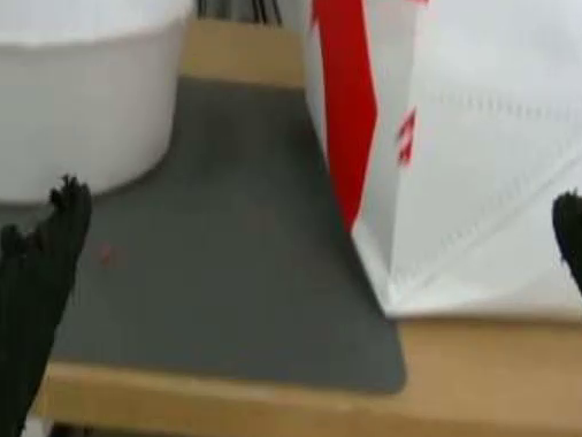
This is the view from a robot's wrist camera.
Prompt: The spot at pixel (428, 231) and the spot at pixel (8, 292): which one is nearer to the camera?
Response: The closer one is the spot at pixel (8, 292).

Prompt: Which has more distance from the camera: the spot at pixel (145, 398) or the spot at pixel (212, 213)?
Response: That's the spot at pixel (212, 213).

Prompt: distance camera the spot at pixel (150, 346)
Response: Roughly 11.0 inches from the viewpoint.

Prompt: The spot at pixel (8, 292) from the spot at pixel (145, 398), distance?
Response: approx 6.9 inches

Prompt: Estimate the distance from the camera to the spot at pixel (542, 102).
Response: 10.7 inches.

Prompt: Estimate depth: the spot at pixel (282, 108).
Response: Approximately 22.2 inches.

